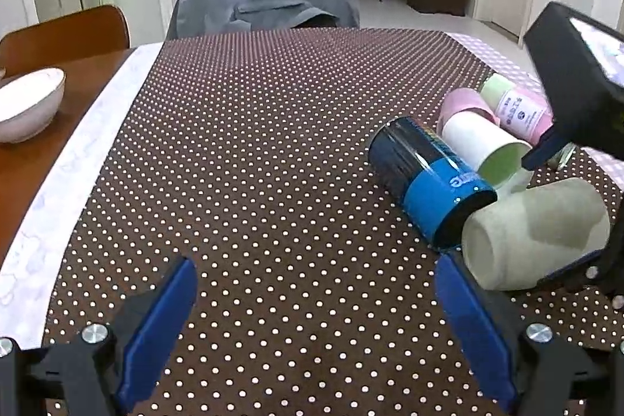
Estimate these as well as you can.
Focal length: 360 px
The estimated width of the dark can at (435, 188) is 61 mm.
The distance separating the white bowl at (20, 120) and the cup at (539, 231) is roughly 596 mm.
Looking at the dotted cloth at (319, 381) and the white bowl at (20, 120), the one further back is the white bowl.
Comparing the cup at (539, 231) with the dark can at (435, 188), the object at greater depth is the dark can.
